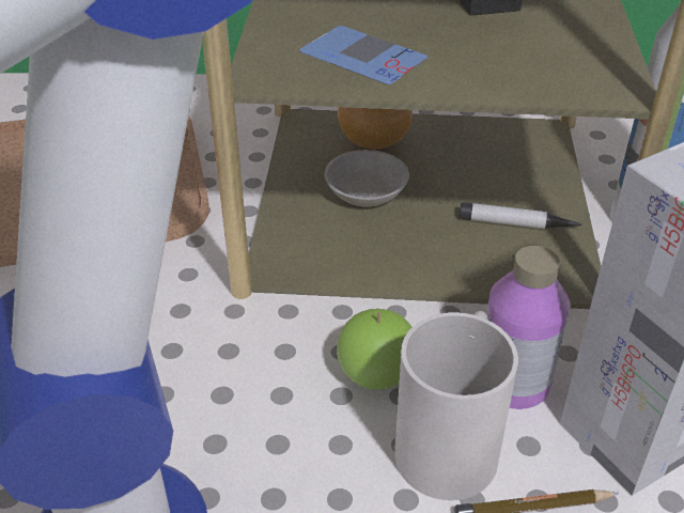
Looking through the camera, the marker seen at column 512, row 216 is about 80.4 cm away.
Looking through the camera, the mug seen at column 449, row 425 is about 54.6 cm away.
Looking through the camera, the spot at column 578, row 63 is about 66.3 cm away.
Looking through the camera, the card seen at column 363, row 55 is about 67.1 cm away.
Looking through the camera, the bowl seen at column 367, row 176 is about 86.5 cm away.
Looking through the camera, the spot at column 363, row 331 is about 64.3 cm away.
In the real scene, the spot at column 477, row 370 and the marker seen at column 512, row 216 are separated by 23.6 cm, point to point.
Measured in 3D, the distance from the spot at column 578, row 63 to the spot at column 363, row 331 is 26.2 cm.
